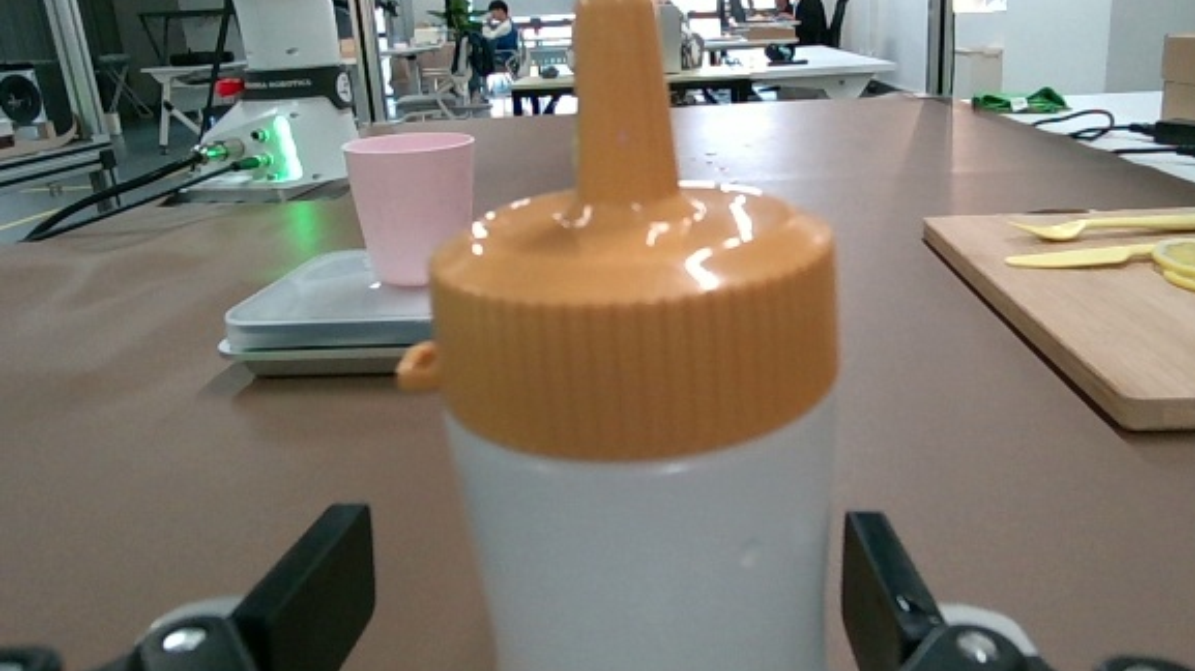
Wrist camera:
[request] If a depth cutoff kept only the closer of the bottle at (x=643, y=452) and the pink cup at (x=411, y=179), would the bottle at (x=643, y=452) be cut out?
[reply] No.
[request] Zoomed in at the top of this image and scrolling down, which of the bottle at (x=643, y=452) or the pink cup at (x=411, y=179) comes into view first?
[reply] The pink cup.
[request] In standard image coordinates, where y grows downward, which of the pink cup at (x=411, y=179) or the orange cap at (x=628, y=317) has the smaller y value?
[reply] The pink cup.
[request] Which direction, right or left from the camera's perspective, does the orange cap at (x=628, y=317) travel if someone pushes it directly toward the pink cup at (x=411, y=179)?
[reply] Left.
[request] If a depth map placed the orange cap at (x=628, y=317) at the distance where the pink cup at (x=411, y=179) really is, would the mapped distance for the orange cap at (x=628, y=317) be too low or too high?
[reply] Too high.
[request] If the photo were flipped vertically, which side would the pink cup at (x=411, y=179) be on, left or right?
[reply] Left.
